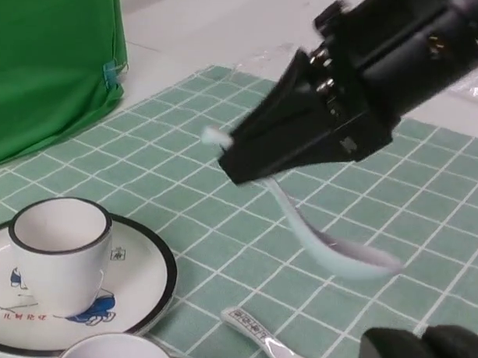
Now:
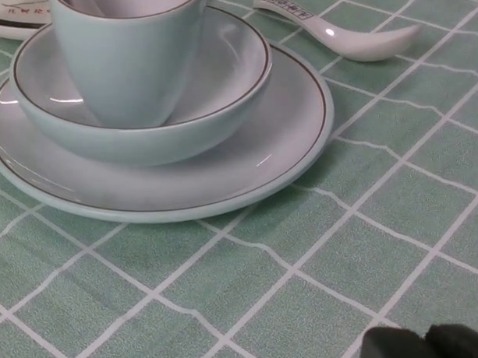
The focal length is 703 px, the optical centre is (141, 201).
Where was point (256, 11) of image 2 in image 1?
[223, 322]
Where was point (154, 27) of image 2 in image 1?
out of view
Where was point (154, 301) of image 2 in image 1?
out of view
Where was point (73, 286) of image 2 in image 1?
out of view
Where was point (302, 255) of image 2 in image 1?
out of view
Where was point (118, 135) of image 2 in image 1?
out of view
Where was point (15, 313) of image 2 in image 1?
out of view
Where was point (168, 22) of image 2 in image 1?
out of view
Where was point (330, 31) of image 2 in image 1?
out of view
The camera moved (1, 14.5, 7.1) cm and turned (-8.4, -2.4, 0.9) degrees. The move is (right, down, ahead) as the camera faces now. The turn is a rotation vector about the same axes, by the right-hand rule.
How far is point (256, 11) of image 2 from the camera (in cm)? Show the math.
Match in image 1: (223, 322)
Lens distortion: small
Corrected for the turn = (223, 322) rotated by (8.4, 2.4, -0.9) degrees = (253, 217)
Parallax in y = 217 - 11 = 206 px
Pixels from centre = 217 - 201 = 16 px
Depth = (focal length · move down - pixels from centre · move ahead) / parallax = (703 · 14.5 - 16 · 7.1) / 206 = (10193.5 - 113.6) / 206 = 10079.9 / 206 = 48.9 cm
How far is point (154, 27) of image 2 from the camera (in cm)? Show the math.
Match in image 1: out of view, so can't triangulate
Depth by eye ≈ 30.3 cm
